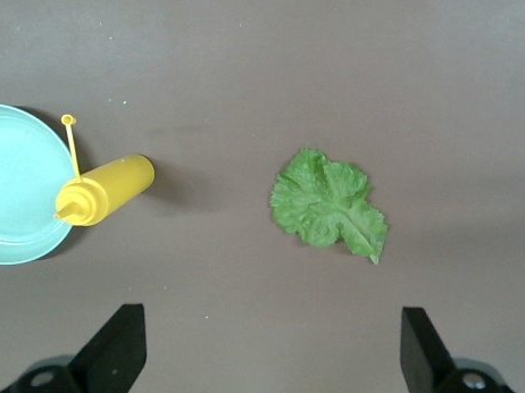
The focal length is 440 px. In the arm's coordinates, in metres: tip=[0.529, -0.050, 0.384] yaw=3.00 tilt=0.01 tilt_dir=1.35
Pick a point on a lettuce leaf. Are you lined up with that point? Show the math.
Lettuce leaf: pixel (319, 194)
Going straight down, the gripper lands at: (294, 166)
Gap right in the image: about 0.031 m
Gap up in the image: about -0.035 m
Image right, in the arm's axes = (cos(yaw), sin(yaw)) = (cos(3.00), sin(3.00)) = (-0.990, 0.141)
Image up, in the arm's axes = (-sin(yaw), cos(yaw)) = (-0.141, -0.990)
Move = gap right * image right + gap up * image up = 0.031 * (-0.990, 0.141) + (-0.035) * (-0.141, -0.990) = (-0.026, 0.039) m
New position = tip + move = (0.529, -0.050) + (-0.026, 0.039) = (0.503, -0.011) m
Distance to move = sqrt((-0.026)^2 + 0.039^2) = 0.047 m
Lined up (within 0.02 m)? 0.047 >= 0.02, so no
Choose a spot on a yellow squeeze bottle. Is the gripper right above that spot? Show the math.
Yellow squeeze bottle: pixel (97, 192)
Going straight down, the gripper lands at: (294, 166)
Gap right in the image: about -0.180 m
Gap up in the image: about -0.002 m
Image right, in the arm's axes = (cos(yaw), sin(yaw)) = (cos(3.00), sin(3.00)) = (-0.990, 0.141)
Image up, in the arm's axes = (-sin(yaw), cos(yaw)) = (-0.141, -0.990)
Move = gap right * image right + gap up * image up = -0.180 * (-0.990, 0.141) + (-0.002) * (-0.141, -0.990) = (0.178, -0.023) m
New position = tip + move = (0.529, -0.050) + (0.178, -0.023) = (0.707, -0.073) m
Distance to move = sqrt(0.178^2 + (-0.023)^2) = 0.179 m
Lined up (within 0.02 m)? 0.179 >= 0.02, so no
